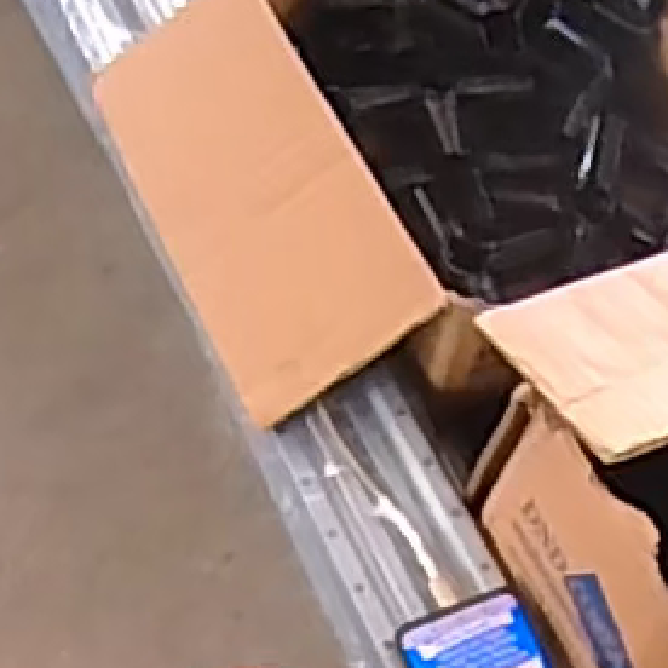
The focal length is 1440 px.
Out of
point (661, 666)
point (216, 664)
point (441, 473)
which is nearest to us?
point (661, 666)

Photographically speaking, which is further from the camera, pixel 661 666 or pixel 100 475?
pixel 100 475

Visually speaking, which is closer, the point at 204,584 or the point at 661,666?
the point at 661,666

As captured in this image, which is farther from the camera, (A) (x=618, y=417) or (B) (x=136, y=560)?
(B) (x=136, y=560)

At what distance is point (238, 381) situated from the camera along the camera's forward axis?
2.821 feet

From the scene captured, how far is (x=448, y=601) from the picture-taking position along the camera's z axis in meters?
0.80

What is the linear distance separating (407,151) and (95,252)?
26.0 cm

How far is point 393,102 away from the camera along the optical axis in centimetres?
98.5

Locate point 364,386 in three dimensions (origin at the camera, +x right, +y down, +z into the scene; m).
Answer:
(0.018, 0.031, 0.867)

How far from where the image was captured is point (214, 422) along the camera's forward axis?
1024 mm

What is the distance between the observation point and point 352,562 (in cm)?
82.2

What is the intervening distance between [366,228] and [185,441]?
0.795ft

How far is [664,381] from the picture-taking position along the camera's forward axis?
0.76 m

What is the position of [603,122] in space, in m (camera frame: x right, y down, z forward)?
(0.180, -0.142, 0.976)

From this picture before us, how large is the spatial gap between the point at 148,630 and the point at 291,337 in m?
0.24

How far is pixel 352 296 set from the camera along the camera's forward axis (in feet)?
2.79

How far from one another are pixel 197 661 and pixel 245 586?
0.199 ft

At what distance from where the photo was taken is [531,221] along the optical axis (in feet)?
3.19

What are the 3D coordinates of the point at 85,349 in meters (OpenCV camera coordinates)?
(-0.183, 0.012, 1.054)

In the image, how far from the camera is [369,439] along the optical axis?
2.805 feet

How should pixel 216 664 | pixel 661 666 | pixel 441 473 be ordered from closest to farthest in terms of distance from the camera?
pixel 661 666, pixel 441 473, pixel 216 664

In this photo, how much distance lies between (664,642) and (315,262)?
0.30 meters

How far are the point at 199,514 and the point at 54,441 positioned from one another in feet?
0.39
